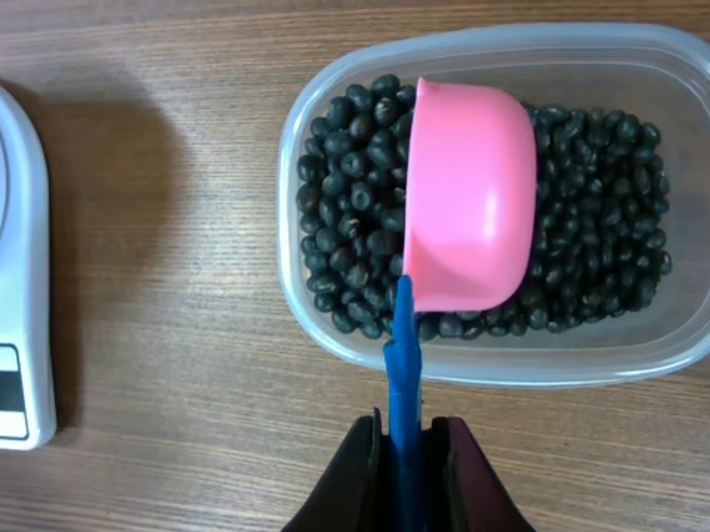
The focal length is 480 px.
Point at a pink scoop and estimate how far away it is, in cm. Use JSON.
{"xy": [472, 200], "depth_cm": 13.7}
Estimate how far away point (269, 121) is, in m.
0.255
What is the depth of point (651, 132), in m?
0.187
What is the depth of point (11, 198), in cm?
25.5
